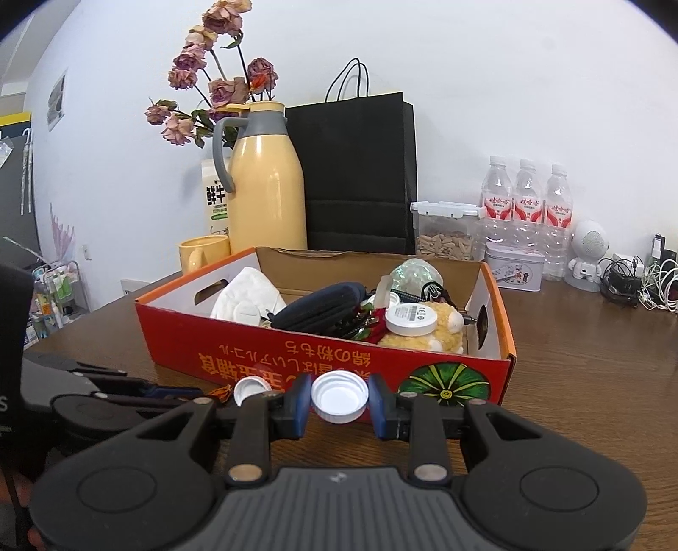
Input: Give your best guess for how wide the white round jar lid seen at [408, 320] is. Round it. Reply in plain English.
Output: For the white round jar lid seen at [408, 320], the width is 4 centimeters.
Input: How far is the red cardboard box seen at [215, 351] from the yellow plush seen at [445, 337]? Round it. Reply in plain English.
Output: distance from the red cardboard box seen at [215, 351] to the yellow plush seen at [445, 337] is roughly 19 centimeters
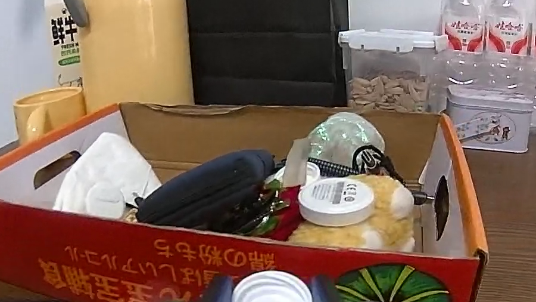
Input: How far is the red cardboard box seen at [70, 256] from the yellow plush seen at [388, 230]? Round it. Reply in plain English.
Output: distance from the red cardboard box seen at [70, 256] to the yellow plush seen at [388, 230] is roughly 18 centimeters
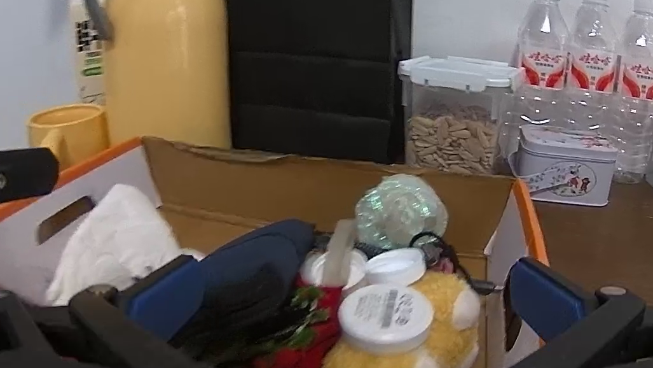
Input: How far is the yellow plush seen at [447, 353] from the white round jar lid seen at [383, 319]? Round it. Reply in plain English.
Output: distance from the yellow plush seen at [447, 353] to the white round jar lid seen at [383, 319] is roughly 3 centimeters
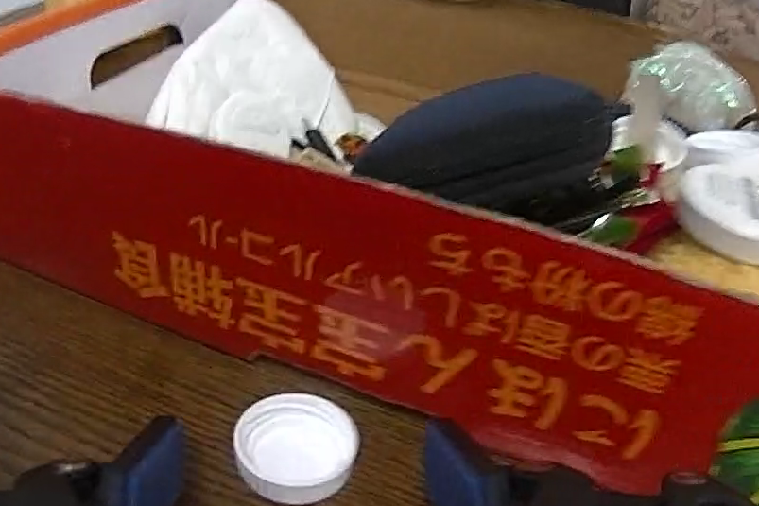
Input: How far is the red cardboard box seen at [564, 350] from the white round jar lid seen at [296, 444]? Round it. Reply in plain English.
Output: distance from the red cardboard box seen at [564, 350] to the white round jar lid seen at [296, 444] is roughly 7 centimeters
